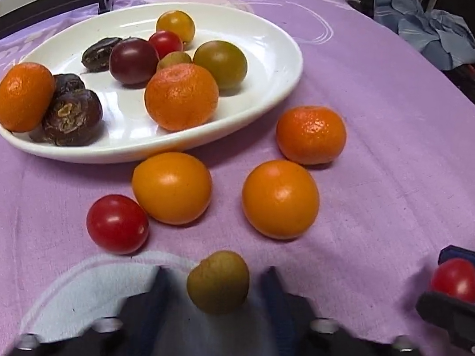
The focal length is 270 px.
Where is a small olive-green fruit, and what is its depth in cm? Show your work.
Location: (218, 281)
Edge pixels: (192, 301), (248, 267)
Size in pixels = √((248 − 192)² + (301 − 267)²) = 66 px
Actual size ≈ 2.7 cm
Depth = focal length × actual size ÷ size in pixels = 270 × 2.7 ÷ 66 = 11.0 cm
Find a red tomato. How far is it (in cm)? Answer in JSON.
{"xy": [116, 224], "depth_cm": 11.5}
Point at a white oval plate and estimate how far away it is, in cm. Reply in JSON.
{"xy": [282, 61], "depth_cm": 19.3}
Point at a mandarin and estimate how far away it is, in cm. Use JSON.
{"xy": [310, 134], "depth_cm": 14.2}
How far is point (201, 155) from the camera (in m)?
0.164
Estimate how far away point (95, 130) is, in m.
0.153
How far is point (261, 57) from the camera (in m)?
0.214
